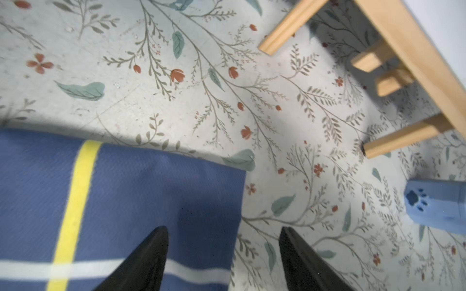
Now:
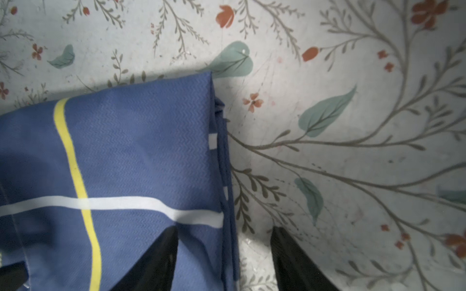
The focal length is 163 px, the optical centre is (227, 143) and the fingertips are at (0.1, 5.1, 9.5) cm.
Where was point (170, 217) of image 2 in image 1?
[184, 278]
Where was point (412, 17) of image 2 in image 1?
[314, 170]
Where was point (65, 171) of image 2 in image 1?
[50, 226]
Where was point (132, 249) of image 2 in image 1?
out of view
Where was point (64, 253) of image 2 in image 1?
out of view
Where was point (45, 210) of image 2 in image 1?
out of view
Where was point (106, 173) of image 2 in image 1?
[117, 232]
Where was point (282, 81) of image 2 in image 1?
[267, 180]
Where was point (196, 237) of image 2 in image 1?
out of view
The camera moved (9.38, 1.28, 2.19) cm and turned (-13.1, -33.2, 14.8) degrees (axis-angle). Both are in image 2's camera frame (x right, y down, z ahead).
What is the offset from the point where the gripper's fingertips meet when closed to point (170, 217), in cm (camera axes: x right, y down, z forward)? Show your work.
Same point in image 1: (184, 278)
Lens distortion: small
Corrected for the turn = (184, 278) rotated by (13.1, 33.2, -14.8) degrees = (310, 225)
Disparity in x = 310 - 170 = 140 px
Pixels from centre = 310 - 227 = 83 px
Depth = (focal length * move right - pixels from centre * move ahead) / disparity = (163 * 9.38 - 83 * 2.19) / 140 = (1528.94 - 181.77) / 140 = 1347.17 / 140 = 9.6 cm
Right of the camera ≈ -3.4 cm
Down from the camera ≈ 4.1 cm
From the fingertips = (right, down, depth) - fingertips = (-3.4, 4.1, 9.6) - (0.1, 5.1, 9.5) = (-3.5, -1.0, 0.1) cm
Is that point where the fingertips would close? maybe
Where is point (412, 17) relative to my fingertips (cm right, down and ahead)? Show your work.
Same point in image 1: (314, 170)
Lens distortion: small
Corrected for the turn = (314, 170) rotated by (13.1, 33.2, -14.8) degrees = (528, 76)
Disparity in x = 528 - 412 = 116 px
Pixels from centre = 528 - 227 = 301 px
Depth = (focal length * move right - pixels from centre * move ahead) / disparity = (163 * 9.38 - 301 * 2.19) / 116 = (1528.94 - 659.19) / 116 = 869.75 / 116 = 7.5 cm
Right of the camera ≈ 8.6 cm
Down from the camera ≈ -5.4 cm
From the fingertips = (right, down, depth) - fingertips = (8.6, -5.4, 7.5) - (0.1, 5.1, 9.5) = (8.5, -10.5, -2.0) cm
Is that point where the fingertips would close? no
